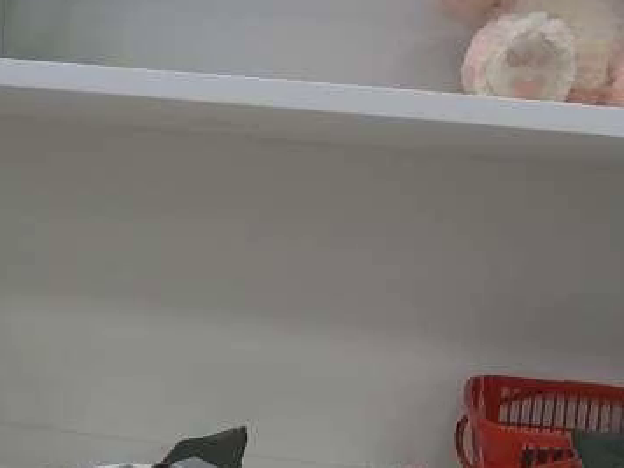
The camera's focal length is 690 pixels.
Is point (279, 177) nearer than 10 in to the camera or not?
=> no
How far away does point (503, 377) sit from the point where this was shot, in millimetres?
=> 645
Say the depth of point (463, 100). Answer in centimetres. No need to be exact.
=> 43
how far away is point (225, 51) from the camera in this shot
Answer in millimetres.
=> 702
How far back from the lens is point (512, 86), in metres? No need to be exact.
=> 0.45
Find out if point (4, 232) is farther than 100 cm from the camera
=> no
